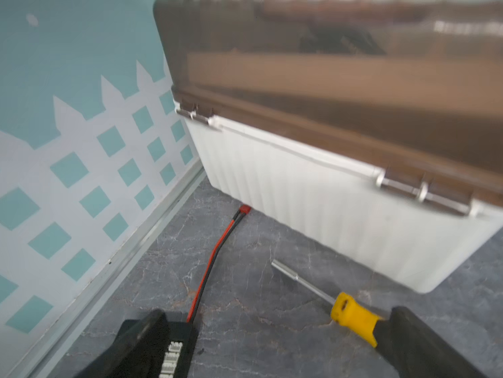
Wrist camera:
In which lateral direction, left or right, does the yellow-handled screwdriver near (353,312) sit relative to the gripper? right
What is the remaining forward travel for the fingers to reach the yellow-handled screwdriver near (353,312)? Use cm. around 7.2 centimeters
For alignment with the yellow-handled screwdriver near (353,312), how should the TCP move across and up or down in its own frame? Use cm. 6.8 centimeters to the right, 8.8 centimeters down
